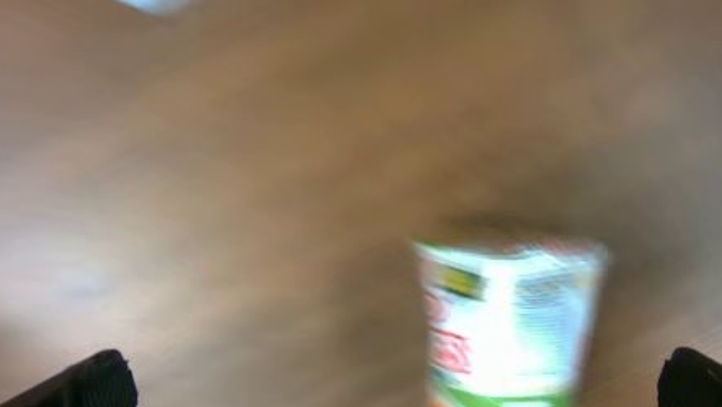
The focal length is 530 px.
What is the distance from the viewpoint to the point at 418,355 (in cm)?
30.6

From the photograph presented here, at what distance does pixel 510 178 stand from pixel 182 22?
211 mm

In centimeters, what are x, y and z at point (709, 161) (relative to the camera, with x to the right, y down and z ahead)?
(20.6, -2.5, 29.7)

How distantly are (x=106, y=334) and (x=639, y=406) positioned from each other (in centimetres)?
31.1

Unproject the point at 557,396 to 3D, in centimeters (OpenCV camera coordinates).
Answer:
(8.7, 8.5, 23.0)

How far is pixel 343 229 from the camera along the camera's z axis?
12.14 inches

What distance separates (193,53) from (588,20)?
232mm

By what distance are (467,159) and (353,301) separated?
4.15 inches

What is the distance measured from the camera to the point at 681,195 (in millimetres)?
298

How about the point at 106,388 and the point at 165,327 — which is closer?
the point at 106,388

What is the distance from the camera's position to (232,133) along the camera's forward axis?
312 millimetres

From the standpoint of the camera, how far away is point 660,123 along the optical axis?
11.75 inches

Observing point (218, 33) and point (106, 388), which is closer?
point (106, 388)

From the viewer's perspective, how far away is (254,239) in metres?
0.311

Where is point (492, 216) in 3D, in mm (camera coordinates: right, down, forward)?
(77, 7, 304)

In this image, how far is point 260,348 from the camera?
0.311 meters

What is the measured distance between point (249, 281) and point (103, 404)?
8.74 inches

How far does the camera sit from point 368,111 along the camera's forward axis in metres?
0.307

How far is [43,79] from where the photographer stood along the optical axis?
1.042 ft

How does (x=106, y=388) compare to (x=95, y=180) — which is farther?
(x=95, y=180)

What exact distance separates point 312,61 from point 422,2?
0.238 ft
